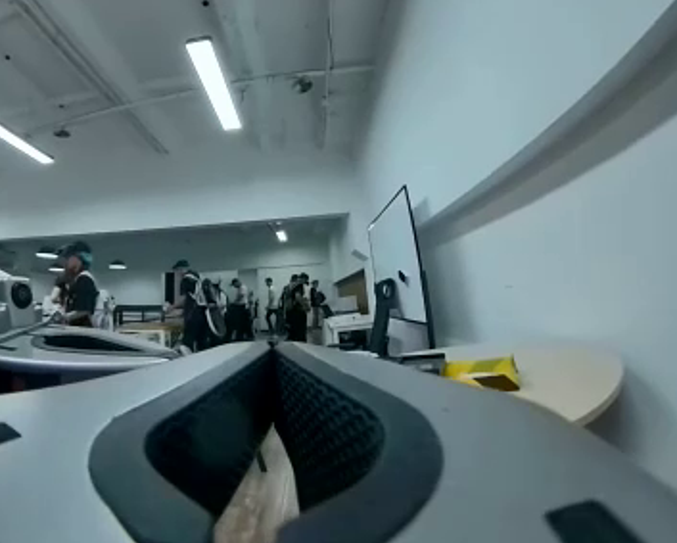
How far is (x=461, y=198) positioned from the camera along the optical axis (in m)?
1.50

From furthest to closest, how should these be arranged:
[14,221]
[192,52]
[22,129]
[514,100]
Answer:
[14,221], [22,129], [192,52], [514,100]

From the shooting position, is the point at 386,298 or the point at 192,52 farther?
the point at 386,298

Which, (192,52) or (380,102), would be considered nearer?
(192,52)

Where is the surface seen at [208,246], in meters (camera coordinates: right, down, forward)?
(-2.268, -0.374, 4.742)

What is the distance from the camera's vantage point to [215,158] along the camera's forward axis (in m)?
3.63

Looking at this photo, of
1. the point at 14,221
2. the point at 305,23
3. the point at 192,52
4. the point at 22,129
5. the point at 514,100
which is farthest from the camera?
the point at 14,221

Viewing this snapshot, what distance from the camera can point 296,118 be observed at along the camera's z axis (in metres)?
3.23

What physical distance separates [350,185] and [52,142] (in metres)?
4.59

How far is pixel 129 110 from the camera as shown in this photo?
2.43m

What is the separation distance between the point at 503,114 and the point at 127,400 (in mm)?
1328

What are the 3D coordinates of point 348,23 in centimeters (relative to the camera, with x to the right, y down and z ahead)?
(16.3, -192.6, 178.2)

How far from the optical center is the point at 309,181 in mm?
3789

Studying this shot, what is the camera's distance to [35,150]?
6.467ft

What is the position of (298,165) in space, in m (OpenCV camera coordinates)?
(-0.533, -1.443, 3.779)

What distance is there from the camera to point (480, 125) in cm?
115.3

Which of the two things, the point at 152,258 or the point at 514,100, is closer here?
the point at 514,100

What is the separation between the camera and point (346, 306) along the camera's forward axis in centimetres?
495.0

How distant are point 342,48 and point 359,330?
2943mm

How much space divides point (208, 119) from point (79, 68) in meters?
1.69

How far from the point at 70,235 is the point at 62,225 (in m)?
0.25

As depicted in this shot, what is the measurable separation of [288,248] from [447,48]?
13.686 feet

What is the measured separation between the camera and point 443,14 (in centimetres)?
108.4
